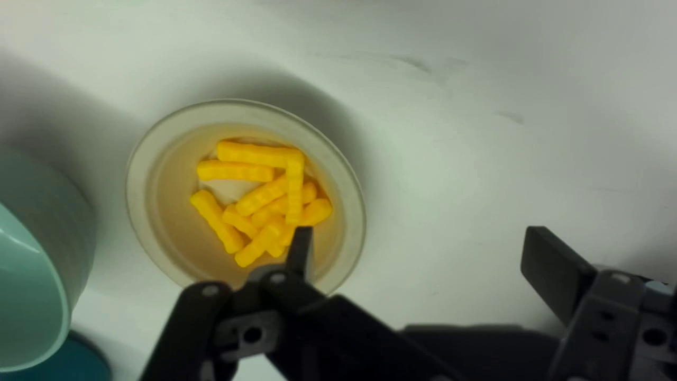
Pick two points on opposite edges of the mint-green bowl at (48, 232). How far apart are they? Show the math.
Real size: about 13.1 cm
Edge pixels: (47, 166), (47, 357)
Size in the image = 357 - 166 = 191 px
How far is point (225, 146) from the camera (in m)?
0.26
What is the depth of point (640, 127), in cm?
23.2
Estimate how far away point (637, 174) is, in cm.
24.5
